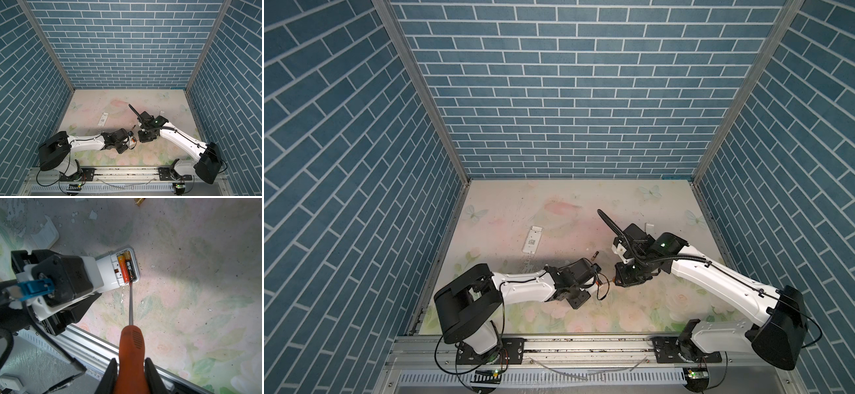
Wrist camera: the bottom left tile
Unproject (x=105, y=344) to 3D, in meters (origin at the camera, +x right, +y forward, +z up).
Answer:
(-0.062, 0.264, -0.111)

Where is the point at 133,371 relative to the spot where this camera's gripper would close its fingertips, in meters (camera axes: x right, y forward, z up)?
(0.004, -0.023, 0.009)

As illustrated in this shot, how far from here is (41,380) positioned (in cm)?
39.5

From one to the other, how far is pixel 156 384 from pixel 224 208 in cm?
20.2

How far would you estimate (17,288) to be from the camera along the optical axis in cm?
6.5

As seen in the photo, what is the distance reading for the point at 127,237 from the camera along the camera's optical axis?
18.6 centimetres

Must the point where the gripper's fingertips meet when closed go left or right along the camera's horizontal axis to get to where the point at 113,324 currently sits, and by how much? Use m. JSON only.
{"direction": "left", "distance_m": 0.037}

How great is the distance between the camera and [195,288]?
0.178m

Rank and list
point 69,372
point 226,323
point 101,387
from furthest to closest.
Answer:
point 69,372 → point 226,323 → point 101,387

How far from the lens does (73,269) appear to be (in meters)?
0.084

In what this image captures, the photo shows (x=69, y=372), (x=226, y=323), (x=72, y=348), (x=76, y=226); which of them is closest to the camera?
(x=226, y=323)

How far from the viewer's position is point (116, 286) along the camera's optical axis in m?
0.197

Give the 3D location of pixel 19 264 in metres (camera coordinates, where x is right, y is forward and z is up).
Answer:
(-0.124, 0.123, 0.033)

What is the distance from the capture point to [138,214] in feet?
0.567

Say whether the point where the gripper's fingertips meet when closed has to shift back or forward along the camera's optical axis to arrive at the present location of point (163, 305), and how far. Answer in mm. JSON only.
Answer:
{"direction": "forward", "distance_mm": 107}

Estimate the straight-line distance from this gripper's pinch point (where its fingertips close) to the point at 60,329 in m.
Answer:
0.108

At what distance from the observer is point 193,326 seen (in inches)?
7.67

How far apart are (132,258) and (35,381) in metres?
0.567

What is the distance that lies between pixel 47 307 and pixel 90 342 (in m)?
0.216

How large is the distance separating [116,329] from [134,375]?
179mm

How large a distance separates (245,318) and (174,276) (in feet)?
0.400

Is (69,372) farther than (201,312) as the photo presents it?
Yes

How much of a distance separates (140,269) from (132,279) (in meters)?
0.022

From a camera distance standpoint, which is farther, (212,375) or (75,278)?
(212,375)

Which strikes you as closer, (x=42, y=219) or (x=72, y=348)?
(x=42, y=219)

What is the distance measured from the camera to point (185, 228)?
16.2cm

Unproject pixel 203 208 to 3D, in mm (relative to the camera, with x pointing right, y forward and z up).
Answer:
(95, 151, 107)
